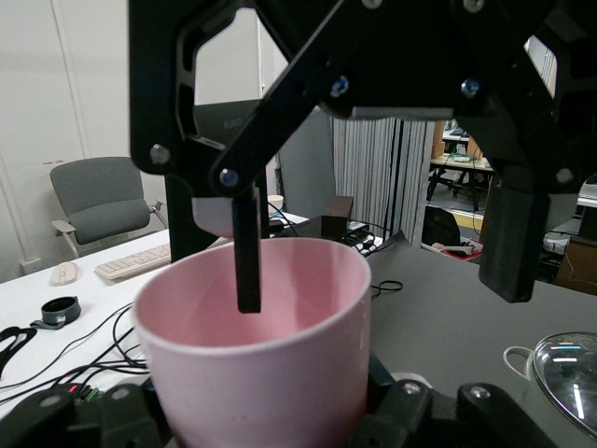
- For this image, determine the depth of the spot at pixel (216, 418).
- ~85 millimeters
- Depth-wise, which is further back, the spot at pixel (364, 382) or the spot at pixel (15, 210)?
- the spot at pixel (15, 210)
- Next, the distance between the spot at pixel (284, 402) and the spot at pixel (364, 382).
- ~33 millimeters
